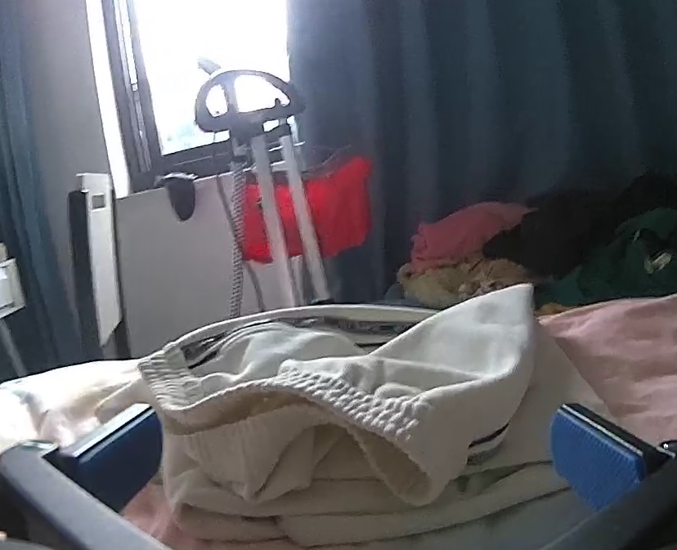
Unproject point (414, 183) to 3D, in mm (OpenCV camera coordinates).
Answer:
(207, -252, 1654)

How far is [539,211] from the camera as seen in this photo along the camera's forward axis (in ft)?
4.607

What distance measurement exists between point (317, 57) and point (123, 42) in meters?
0.783

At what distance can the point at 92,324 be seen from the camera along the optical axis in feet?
4.067

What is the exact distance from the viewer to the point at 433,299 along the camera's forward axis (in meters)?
1.402

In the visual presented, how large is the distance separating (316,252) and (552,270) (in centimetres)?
53.2

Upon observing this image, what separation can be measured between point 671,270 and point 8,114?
7.031 feet

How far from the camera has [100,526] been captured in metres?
0.068

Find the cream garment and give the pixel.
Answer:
[348,413]

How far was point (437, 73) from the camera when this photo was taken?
1.587 metres

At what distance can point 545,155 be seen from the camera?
61.01 inches

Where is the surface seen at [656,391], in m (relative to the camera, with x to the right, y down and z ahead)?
(0.265, 0.098, 0.453)

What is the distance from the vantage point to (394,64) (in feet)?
5.287

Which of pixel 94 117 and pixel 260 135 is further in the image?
pixel 94 117

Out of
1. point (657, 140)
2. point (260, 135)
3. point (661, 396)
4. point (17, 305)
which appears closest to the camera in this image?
point (661, 396)

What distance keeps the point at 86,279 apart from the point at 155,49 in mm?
1080

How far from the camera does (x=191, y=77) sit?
1933mm

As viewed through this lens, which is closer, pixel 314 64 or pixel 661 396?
pixel 661 396
